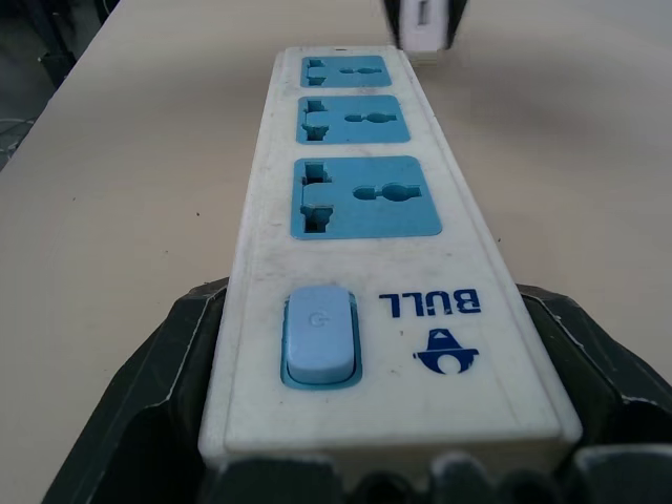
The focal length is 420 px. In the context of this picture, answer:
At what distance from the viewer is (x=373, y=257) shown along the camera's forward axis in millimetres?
79

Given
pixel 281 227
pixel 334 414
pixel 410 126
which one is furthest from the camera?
pixel 410 126

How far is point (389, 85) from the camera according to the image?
0.463ft

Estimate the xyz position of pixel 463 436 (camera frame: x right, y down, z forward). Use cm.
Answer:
(1.9, 2.6, 5.7)

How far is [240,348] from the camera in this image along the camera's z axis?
65 millimetres

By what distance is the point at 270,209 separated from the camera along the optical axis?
0.299 ft

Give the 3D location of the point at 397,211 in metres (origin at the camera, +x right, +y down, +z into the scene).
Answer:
(0.014, -0.009, 0.090)

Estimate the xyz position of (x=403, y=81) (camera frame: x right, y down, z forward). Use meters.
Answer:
(0.025, -0.059, 0.143)

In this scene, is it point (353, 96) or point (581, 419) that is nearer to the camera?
point (581, 419)

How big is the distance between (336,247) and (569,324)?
0.141 ft

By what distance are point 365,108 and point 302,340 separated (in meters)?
0.088

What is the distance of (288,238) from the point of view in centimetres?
8.3

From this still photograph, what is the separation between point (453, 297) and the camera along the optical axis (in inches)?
2.83

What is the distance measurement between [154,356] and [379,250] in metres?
0.043

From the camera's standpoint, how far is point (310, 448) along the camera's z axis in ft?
0.185

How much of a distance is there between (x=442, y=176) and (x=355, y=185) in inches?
0.85

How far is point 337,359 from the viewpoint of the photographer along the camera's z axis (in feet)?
0.202

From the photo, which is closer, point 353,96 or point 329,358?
point 329,358

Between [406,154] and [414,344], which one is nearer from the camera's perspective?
[414,344]

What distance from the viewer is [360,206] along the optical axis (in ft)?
0.300

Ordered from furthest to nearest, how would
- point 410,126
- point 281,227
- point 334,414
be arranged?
point 410,126 > point 281,227 > point 334,414
